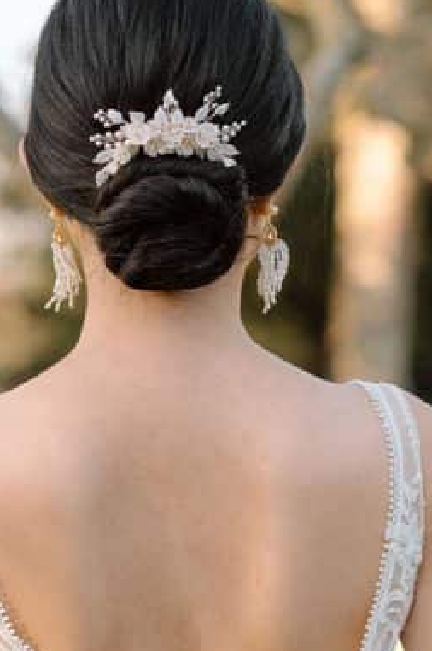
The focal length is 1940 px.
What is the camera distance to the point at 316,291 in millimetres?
20395

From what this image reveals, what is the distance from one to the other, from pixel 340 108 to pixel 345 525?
350 centimetres

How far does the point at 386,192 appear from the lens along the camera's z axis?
1935 centimetres

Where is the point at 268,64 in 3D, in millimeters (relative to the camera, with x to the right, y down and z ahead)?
(42, -205, 1531)

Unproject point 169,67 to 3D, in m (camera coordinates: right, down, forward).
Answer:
(-0.04, -0.20, 1.49)

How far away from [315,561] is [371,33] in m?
2.26

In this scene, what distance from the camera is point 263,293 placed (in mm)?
1651

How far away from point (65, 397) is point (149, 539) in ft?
0.44

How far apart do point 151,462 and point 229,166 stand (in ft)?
0.80

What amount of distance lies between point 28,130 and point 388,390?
37 centimetres

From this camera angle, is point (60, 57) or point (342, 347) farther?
point (342, 347)

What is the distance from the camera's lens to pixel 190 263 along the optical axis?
1.54 meters

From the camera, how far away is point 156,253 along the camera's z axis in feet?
5.01

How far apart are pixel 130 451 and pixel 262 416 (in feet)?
0.37

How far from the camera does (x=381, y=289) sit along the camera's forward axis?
18723 millimetres

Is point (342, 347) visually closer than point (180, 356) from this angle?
No

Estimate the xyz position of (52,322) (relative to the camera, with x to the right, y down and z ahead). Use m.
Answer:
(-1.56, -0.03, 18.45)

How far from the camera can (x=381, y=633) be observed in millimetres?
1614

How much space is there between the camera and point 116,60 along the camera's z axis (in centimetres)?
150

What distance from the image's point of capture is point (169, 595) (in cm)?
155

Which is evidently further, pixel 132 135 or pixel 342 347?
pixel 342 347
